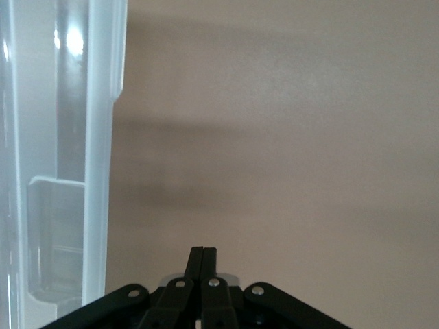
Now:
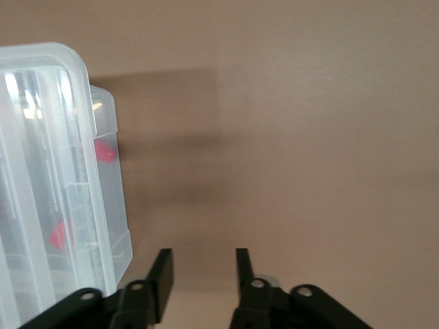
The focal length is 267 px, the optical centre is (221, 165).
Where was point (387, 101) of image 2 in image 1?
[364, 98]
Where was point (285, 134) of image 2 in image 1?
[226, 121]
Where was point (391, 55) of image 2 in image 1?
[378, 37]
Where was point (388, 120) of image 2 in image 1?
[361, 124]
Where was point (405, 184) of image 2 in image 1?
[367, 210]
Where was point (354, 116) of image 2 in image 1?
[320, 112]
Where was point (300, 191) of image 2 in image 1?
[235, 200]
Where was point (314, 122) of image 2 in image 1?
[267, 110]
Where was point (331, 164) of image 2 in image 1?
[281, 170]
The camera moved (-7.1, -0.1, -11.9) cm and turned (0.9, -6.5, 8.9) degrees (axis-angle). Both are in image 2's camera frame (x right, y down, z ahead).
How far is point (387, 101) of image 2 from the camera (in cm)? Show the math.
Same point in image 1: (364, 98)
Lens distortion: small
Without the rotation = (364, 98) rotated by (-0.9, 6.5, -8.9) degrees = (392, 73)
Parallax in y = 73 − 101 = -28 px
Pixels from centre = 73 − 165 = -92 px
Depth = (focal length × move down − pixels from centre × move ahead) ÷ parallax = (267 × (-0.1) − (-92) × (-11.9)) ÷ (-28) = (-26.7 − 1094.8) ÷ (-28) = -1121.5 ÷ (-28) = 40.1 cm
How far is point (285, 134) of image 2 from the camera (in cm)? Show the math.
Same point in image 1: (226, 121)
Lens distortion: small
Without the rotation = (226, 121) rotated by (-0.9, 6.5, -8.9) degrees = (250, 122)
Parallax in x = 250 − 285 = -35 px
Pixels from centre = 250 − 221 = 29 px
Depth = (focal length × move right − pixels from centre × move ahead) ÷ parallax = (267 × (-7.1) − 29 × (-11.9)) ÷ (-35) = (-1895.7 − (-345.1)) ÷ (-35) = -1550.6 ÷ (-35) = 44.3 cm
